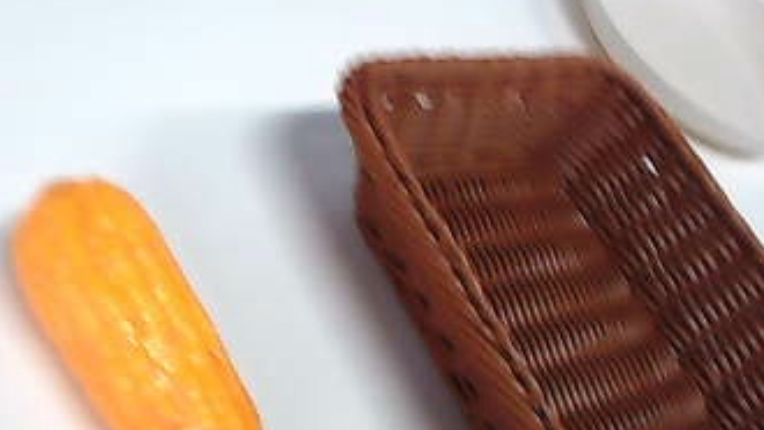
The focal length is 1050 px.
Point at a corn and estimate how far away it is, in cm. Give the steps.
Location: (109, 294)
Edge pixels: (83, 390), (209, 317)
Size in the image = √((209 - 83)² + (390 - 317)²) = 146 px
Actual size ≈ 4.5 cm
Distance from the camera = focal length × actual size / size in the image = 1050 × 4.5 / 146 = 32.4 cm
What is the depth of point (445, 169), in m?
0.473
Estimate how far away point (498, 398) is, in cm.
36.4
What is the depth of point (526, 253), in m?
0.467
